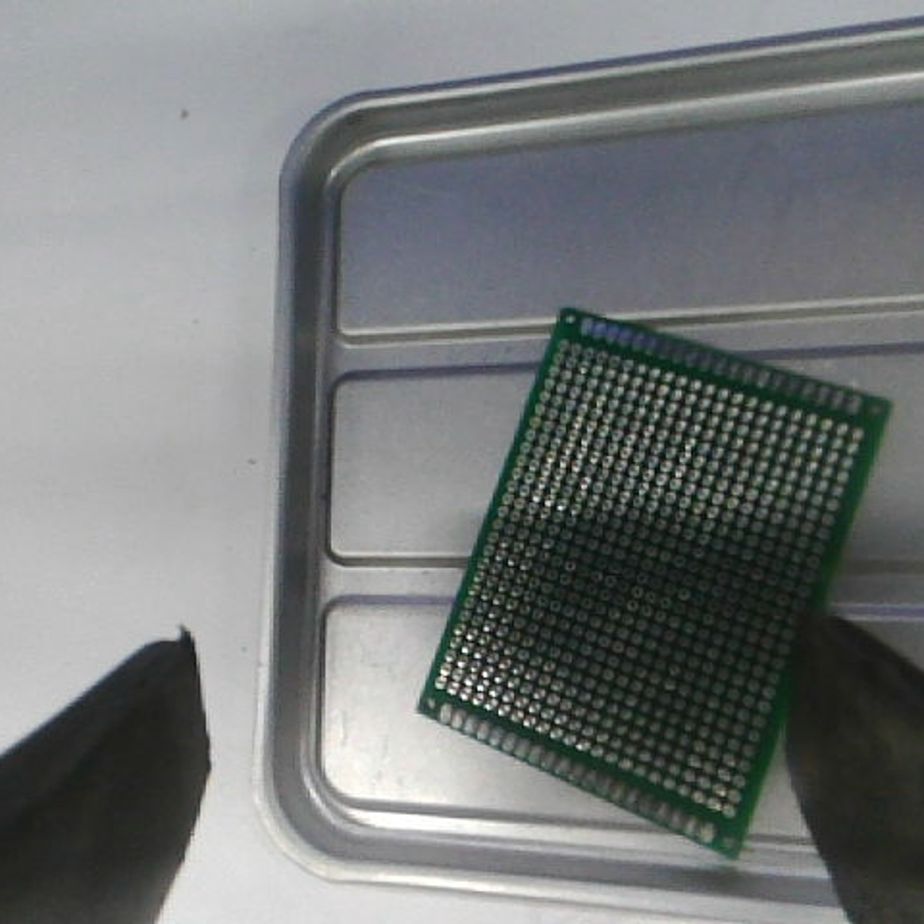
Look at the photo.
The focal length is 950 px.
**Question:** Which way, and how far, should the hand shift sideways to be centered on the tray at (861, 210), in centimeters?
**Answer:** I'd say 6.5 centimeters right.

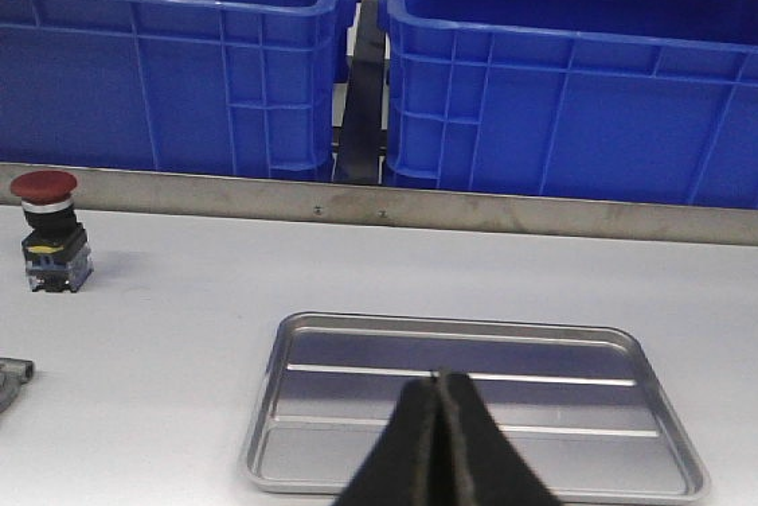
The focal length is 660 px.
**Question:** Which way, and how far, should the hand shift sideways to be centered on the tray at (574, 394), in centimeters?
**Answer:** I'd say 8.6 centimeters right.

